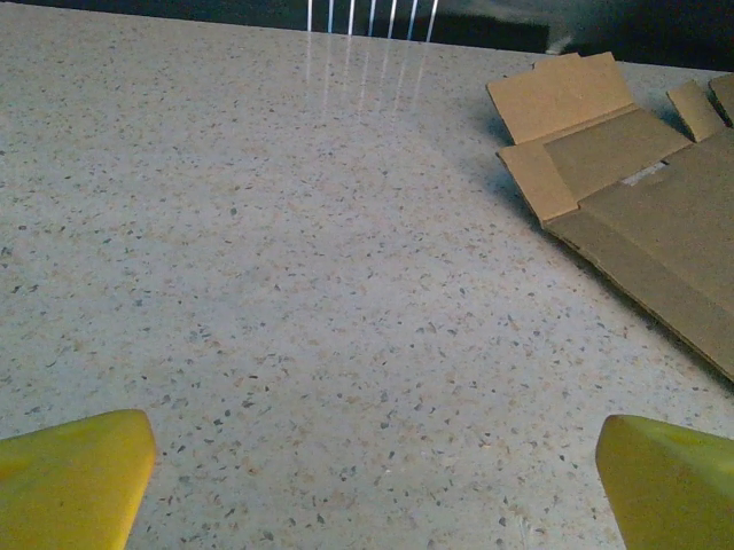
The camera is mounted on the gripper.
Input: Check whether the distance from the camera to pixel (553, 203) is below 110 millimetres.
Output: No.
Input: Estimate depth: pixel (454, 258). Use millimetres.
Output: 236
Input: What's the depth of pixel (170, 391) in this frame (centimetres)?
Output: 17.1
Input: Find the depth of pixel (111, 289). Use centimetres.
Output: 19.7
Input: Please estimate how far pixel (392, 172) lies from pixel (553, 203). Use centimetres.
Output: 9.7
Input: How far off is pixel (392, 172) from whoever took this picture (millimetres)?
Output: 277
